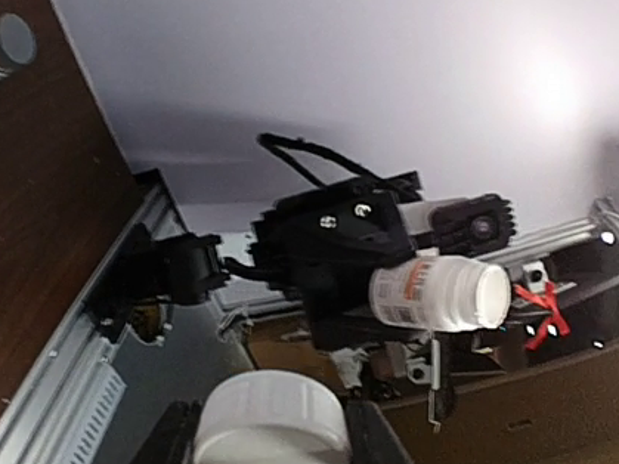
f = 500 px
For alignment with the gripper, which side of the frame should the lid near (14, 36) be shifted toward?
right
Would the fingertips move past the lid with the gripper advancing 0.2 metres?
no
